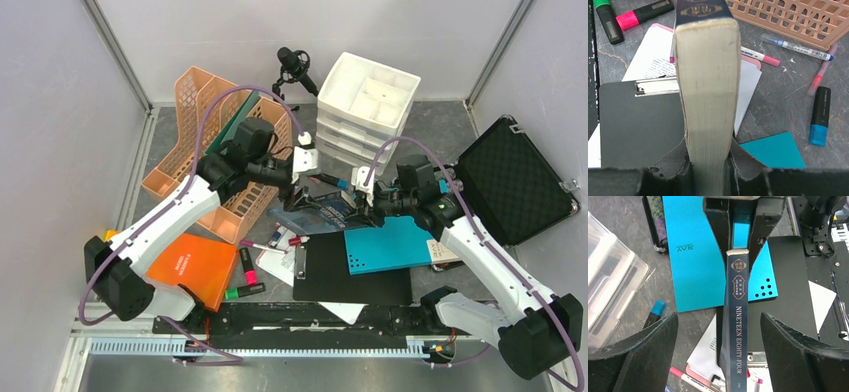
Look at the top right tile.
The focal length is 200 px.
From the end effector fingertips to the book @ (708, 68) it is 10.0 cm.
